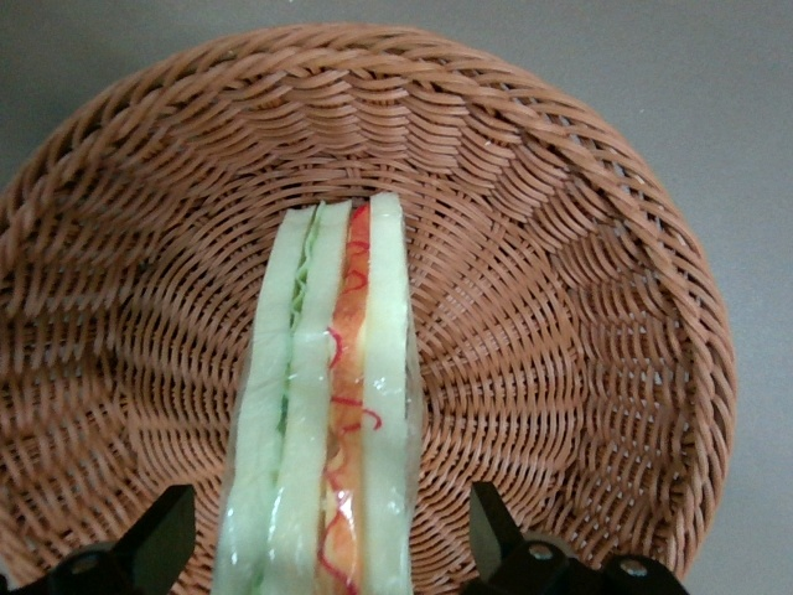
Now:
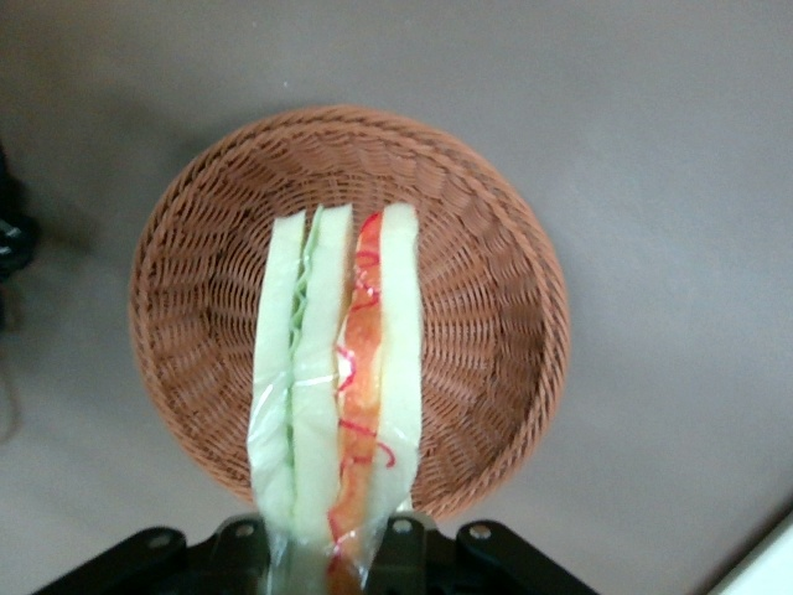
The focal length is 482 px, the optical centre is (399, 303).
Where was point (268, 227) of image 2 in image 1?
[233, 231]
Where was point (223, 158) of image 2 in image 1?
[168, 93]
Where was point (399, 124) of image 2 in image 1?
[510, 79]
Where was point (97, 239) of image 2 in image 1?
out of view
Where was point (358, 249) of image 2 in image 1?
moved
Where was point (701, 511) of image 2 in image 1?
out of view
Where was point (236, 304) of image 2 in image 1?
[162, 351]
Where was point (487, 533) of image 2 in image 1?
on the gripper
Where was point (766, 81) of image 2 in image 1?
out of view
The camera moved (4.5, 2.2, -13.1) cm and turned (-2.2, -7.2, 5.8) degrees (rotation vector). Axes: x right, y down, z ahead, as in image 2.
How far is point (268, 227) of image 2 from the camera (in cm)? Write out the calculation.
Match in image 1: (233, 231)
Lens distortion: small
Corrected for the turn = (233, 231) rotated by (2.2, 7.2, -5.8) degrees = (290, 229)
Disparity in x = 290 − 268 = 22 px
Pixels from centre = 290 − 399 = -109 px
Depth = (focal length × move right − pixels from centre × move ahead) / disparity = (482 × 4.5 − (-109) × (-13.1)) / 22 = (2169 − 1427.9) / 22 = 741.1 / 22 = 33.7 cm
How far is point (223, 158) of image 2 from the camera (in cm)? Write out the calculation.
Match in image 1: (168, 93)
Lens distortion: small
Corrected for the turn = (168, 93) rotated by (2.2, 7.2, -5.8) degrees = (216, 103)
Disparity in y = 103 − 158 = -55 px
Pixels from centre = 103 − 303 = -200 px
Depth = (focal length × move down − pixels from centre × move ahead) / disparity = (482 × 2.2 − (-200) × (-13.1)) / (-55) = (1060.4 − 2620) / (-55) = -1559.6 / (-55) = 28.4 cm
